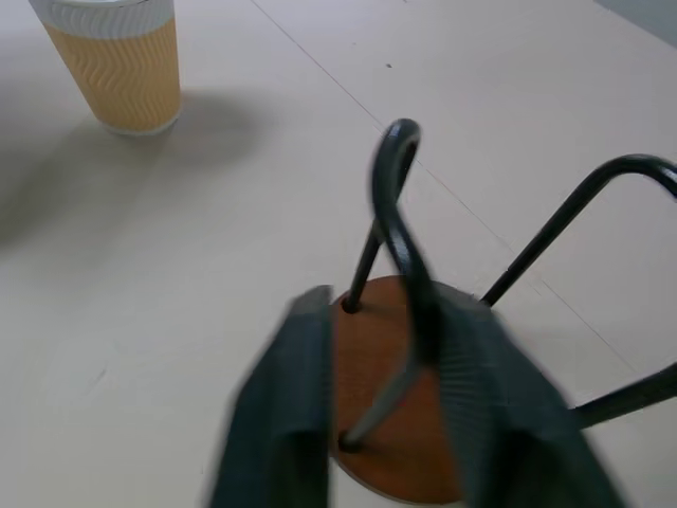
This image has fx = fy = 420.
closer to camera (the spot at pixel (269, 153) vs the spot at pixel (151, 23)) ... the spot at pixel (151, 23)
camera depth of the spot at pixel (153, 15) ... 21 cm
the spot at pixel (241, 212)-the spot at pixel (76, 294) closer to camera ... the spot at pixel (76, 294)
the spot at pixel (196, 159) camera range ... 26 cm
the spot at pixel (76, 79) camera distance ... 24 cm
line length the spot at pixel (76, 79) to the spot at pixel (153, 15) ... 7 cm
